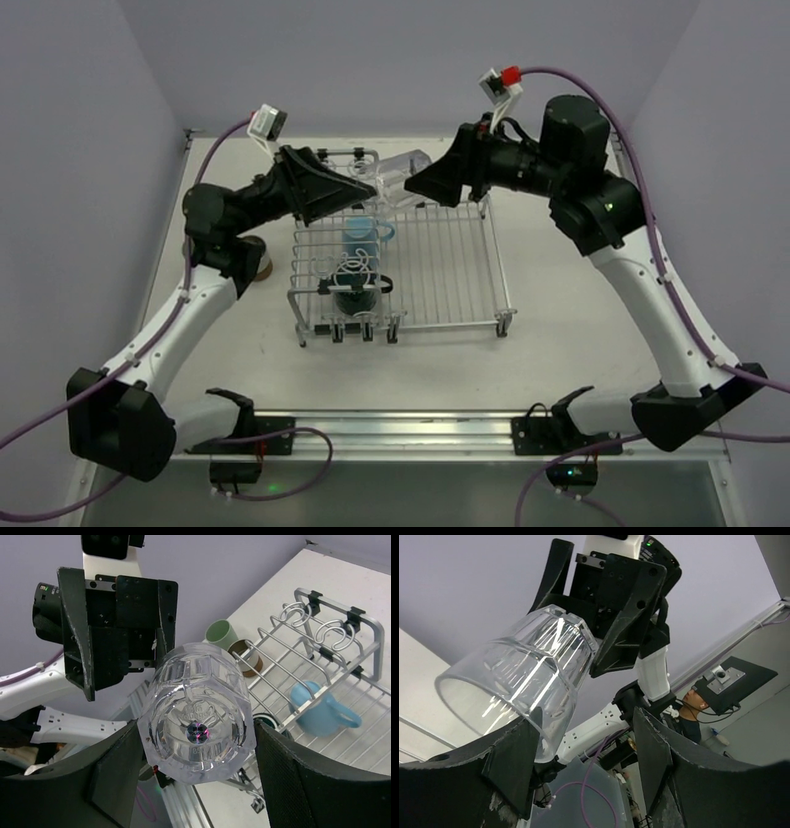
The surface at (402, 665) to the surface at (668, 563), how far? Answer: It's about 66.2cm.
please estimate depth for the surface at (402, 665) Answer: Somewhere near 59.2cm.
Give me the depth of the surface at (709, 656). Answer: It's about 86.7cm away.
what is distance of the surface at (668, 563) to the camera Answer: Around 28.8cm.
